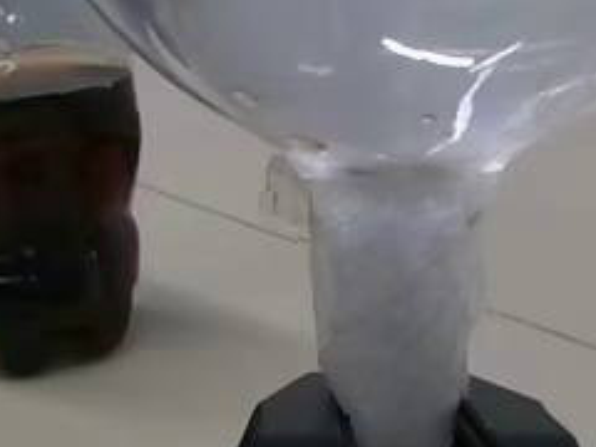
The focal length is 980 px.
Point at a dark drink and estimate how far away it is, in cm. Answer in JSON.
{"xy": [18, 160], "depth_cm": 26.6}
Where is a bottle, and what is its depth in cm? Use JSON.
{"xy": [13, 80], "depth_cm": 26.0}
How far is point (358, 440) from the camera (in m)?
0.08
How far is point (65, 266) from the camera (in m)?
0.28
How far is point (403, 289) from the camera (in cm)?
8.1
